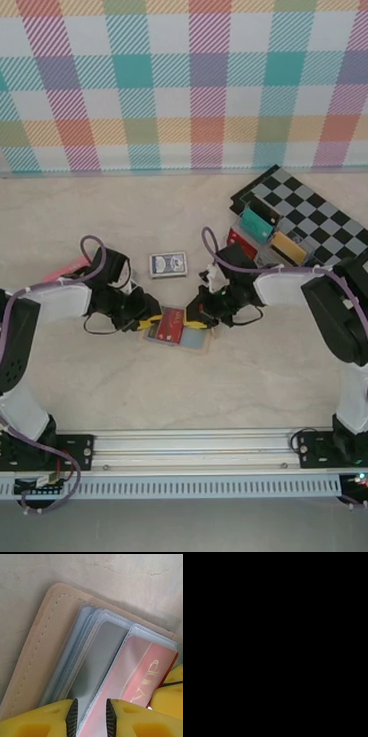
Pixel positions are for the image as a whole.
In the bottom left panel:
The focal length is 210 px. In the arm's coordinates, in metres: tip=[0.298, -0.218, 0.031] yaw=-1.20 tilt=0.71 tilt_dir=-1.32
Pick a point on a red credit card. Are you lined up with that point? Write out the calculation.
Red credit card: pixel (147, 672)
Where the gripper would land if it went straight down: (83, 702)
Error right in the picture ~ 0.042 m
Error up in the picture ~ -0.003 m
Picture right, in the arm's axes = (cos(yaw), sin(yaw)) = (cos(-1.20), sin(-1.20)) = (0.362, -0.932)
Picture up, in the arm's axes = (-sin(yaw), cos(yaw)) = (0.932, 0.362)
Move = error right * picture right + error up * picture up = 0.042 * (0.362, -0.932) + (-0.003) * (0.932, 0.362) = (0.012, -0.040) m
Target = tip + move = (0.298, -0.218) + (0.012, -0.040) = (0.310, -0.258) m
Distance to move = sqrt(0.012**2 + (-0.040)**2) = 0.042 m
Lined up (within 0.02 m)? 0.042 >= 0.02, so no
